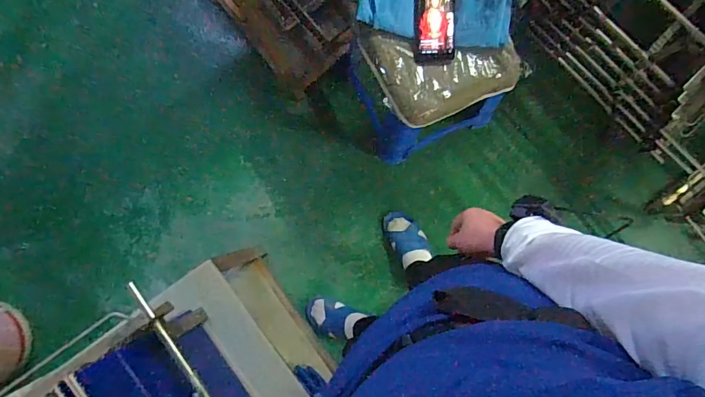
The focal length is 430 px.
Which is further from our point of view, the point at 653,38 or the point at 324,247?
the point at 324,247

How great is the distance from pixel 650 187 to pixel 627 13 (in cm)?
55.9

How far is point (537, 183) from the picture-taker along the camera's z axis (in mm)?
1381

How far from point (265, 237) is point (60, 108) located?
0.750m

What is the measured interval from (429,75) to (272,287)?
0.720m

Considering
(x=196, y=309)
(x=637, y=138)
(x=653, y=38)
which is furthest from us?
(x=637, y=138)

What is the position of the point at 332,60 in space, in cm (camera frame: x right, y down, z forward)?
(-6.0, -41.0, 127.8)

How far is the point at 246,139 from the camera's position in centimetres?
139.1

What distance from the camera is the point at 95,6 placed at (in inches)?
53.47

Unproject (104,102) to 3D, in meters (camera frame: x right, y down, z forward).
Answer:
(-0.782, -0.302, 1.374)

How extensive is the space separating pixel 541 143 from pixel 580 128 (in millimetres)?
120

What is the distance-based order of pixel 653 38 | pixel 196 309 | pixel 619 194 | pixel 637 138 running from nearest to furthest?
1. pixel 196 309
2. pixel 653 38
3. pixel 637 138
4. pixel 619 194

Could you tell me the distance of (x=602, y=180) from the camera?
131.9cm

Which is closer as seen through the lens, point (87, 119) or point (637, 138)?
point (637, 138)

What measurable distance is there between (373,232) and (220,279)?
1.901 ft

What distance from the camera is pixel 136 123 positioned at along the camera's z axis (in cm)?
140.1

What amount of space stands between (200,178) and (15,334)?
2.278 feet

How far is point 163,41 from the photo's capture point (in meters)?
1.387

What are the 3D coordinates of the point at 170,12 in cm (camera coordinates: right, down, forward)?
(-57.0, -58.6, 135.9)

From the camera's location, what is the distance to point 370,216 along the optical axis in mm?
1344

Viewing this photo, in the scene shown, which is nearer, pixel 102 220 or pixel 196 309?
pixel 196 309

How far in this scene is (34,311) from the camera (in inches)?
54.32

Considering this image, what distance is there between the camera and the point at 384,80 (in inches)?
37.15
